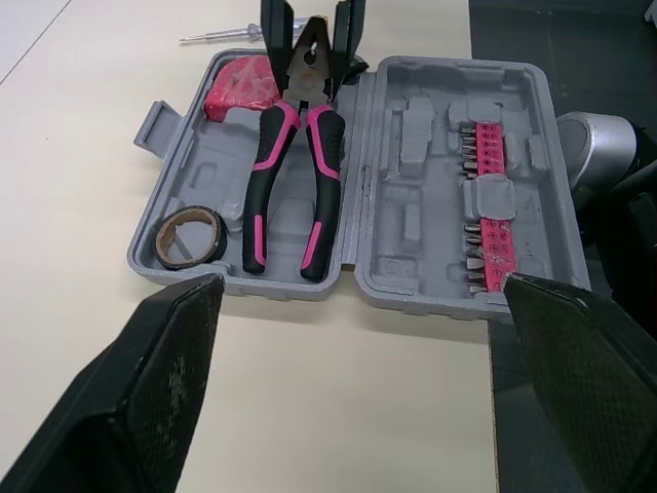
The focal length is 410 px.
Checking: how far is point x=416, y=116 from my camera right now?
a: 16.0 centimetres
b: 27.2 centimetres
b
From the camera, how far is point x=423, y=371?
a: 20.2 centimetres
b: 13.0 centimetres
a
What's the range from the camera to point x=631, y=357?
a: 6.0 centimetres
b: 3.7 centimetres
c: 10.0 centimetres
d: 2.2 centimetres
a
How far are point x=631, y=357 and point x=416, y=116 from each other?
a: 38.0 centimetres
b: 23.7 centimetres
b
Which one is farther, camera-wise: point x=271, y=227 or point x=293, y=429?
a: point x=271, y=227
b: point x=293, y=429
a
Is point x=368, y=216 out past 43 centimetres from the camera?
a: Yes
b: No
b
